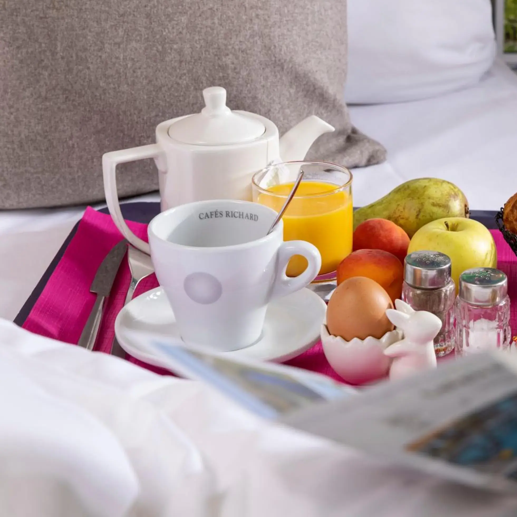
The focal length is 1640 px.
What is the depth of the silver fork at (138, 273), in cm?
115.3
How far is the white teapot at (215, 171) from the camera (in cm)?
115.4
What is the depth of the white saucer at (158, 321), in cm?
106.4
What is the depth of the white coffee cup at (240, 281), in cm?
103.2
